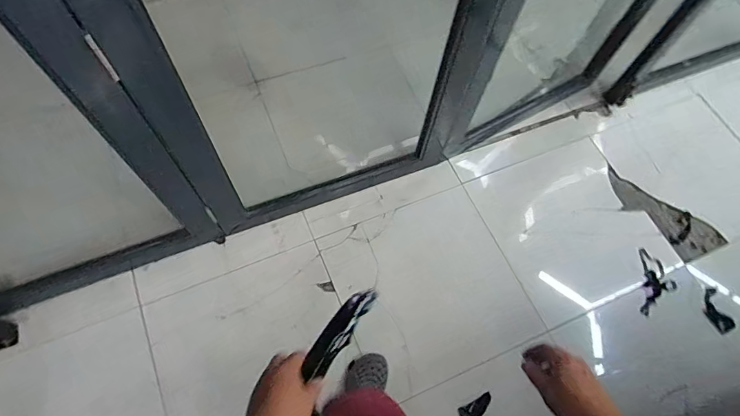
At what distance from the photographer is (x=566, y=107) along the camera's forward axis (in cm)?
181.5

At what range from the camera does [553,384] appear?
1.753 ft

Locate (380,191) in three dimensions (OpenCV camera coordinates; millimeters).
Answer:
(39, -61, 1580)

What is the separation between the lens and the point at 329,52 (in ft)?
6.067

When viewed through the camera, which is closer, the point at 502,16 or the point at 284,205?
the point at 502,16

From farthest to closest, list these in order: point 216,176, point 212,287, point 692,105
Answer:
1. point 692,105
2. point 212,287
3. point 216,176

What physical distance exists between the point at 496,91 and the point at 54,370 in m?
1.694

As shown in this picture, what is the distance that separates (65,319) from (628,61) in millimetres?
2141

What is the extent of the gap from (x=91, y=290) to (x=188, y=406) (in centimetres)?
45.9

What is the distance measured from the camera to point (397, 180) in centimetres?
158.4

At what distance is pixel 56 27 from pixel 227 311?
96.4 centimetres

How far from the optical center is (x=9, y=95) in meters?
1.561

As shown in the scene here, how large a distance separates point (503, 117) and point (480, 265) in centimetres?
58.4

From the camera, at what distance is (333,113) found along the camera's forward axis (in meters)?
1.911

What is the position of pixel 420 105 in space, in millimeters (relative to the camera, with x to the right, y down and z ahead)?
(213, -433, 1834)

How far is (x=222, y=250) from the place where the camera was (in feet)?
4.811

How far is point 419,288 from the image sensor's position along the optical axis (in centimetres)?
145.9

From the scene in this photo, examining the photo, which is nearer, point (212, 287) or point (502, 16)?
point (502, 16)

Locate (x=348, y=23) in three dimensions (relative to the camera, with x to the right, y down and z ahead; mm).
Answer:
(-90, -768, 1819)

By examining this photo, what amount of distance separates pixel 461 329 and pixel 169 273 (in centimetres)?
96.0

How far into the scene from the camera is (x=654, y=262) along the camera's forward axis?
59.15 inches

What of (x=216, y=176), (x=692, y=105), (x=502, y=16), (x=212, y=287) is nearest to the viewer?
(x=502, y=16)

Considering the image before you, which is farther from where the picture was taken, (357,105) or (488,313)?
(357,105)
